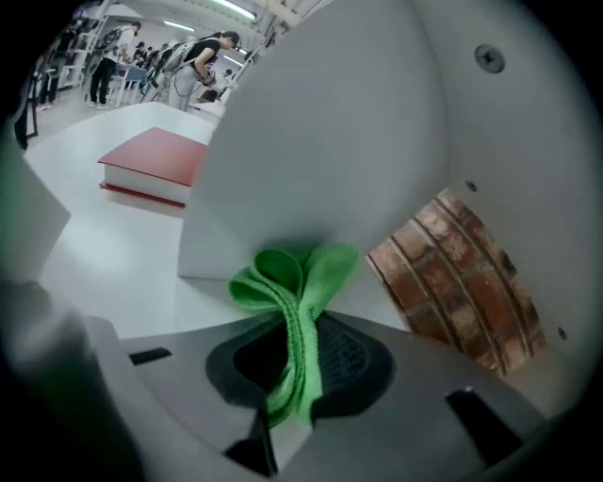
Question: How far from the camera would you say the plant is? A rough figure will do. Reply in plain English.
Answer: I can't answer that: there isn't a plant in the photo.

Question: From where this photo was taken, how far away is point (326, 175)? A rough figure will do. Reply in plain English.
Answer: 8cm or so.

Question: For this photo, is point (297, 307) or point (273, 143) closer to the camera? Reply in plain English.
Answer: Looks like point (273, 143).

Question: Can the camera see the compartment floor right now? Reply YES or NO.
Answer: YES

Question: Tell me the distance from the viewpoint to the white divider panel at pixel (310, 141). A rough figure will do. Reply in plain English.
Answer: It's about 6cm away.

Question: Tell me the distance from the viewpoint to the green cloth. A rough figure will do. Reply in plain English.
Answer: It's roughly 11cm from the lens.

